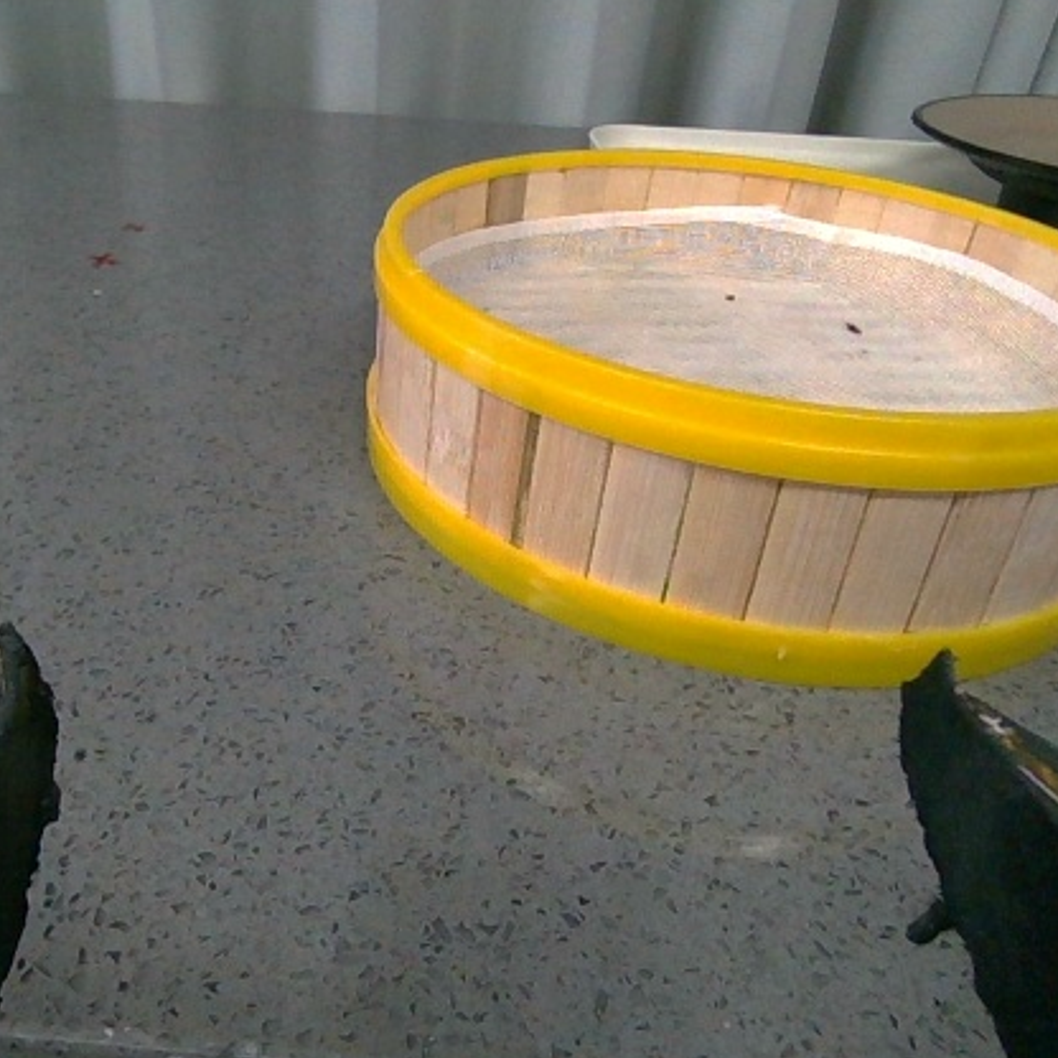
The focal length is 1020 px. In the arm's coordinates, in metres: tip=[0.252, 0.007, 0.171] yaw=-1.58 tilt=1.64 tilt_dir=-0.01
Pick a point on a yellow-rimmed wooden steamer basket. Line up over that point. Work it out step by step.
Yellow-rimmed wooden steamer basket: at (748, 532)
Going straight down, the gripper lands: below the image
Gap right in the image ≈ 0.070 m
Gap up in the image ≈ 0.106 m
Image right, in the arm's axes = (cos(yaw), sin(yaw)) = (cos(-1.58), sin(-1.58)) = (-0.009, -1.000)
Image up, in the arm's axes = (-sin(yaw), cos(yaw)) = (1.000, -0.009)
Move = gap right × image right + gap up × image up = 0.070 × (-0.009, -1.000) + 0.106 × (1.000, -0.009) = (0.105, -0.071) m
New position = tip + move = (0.252, 0.007) + (0.105, -0.071) = (0.357, -0.064) m
Distance to move = √(0.105² + (-0.071)²) = 0.127 m
Lined up to begin with (within 0.02 m)? 0.127 ≥ 0.02, so no
